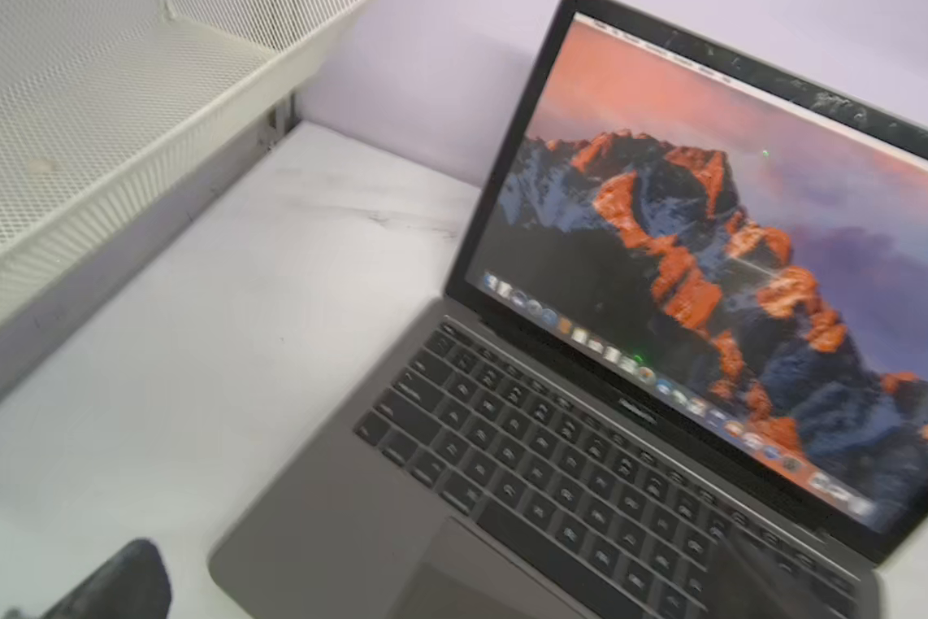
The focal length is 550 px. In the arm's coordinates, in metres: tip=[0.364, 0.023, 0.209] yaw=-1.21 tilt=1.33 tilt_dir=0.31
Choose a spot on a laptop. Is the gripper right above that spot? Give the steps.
Laptop: pixel (763, 304)
Going straight down, the gripper lands: below the picture
Offset right in the picture ≈ 0.202 m
Offset up in the picture ≈ 0.181 m
Picture right, in the arm's axes = (cos(yaw), sin(yaw)) = (cos(-1.21), sin(-1.21)) = (0.353, -0.936)
Picture up, in the arm's axes = (-sin(yaw), cos(yaw)) = (0.936, 0.353)
Move = offset right × picture right + offset up × picture up = 0.202 × (0.353, -0.936) + 0.181 × (0.936, 0.353) = (0.241, -0.125) m
New position = tip + move = (0.364, 0.023) + (0.241, -0.125) = (0.605, -0.102) m
Distance to move = √(0.241² + (-0.125)²) = 0.271 m
Lined up (within 0.02 m)? 0.271 ≥ 0.02, so no
